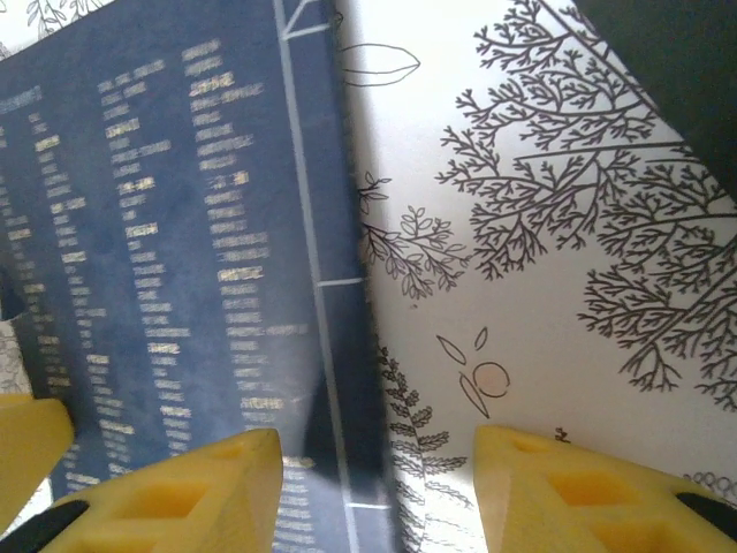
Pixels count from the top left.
Am I to the right of the dark book at (182, 275), meaning I should slide left? Answer in JSON. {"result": true}
in gripper frame, up/down to the dark book at (182, 275)? I need it in millimeters. Answer in JSON. Use signs: + is up. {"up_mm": 26}
How far forward until the jaws are level with the dark book at (182, 275)? I need it in millimeters. Answer in JSON. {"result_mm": 30}
